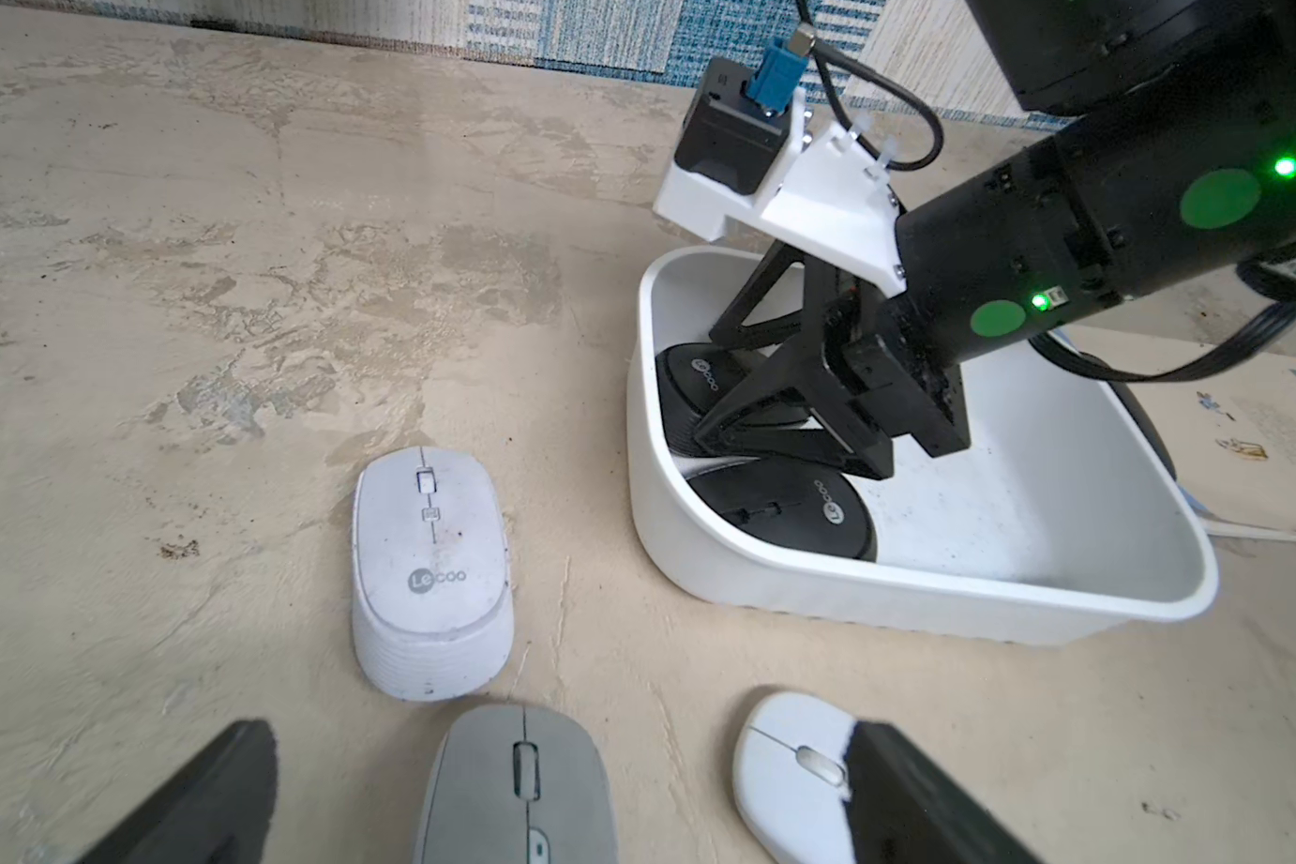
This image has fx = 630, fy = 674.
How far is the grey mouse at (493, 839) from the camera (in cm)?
18.0
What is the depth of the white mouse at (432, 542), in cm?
23.2
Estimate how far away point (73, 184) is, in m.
0.34
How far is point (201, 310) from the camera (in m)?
0.31
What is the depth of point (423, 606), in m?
0.21
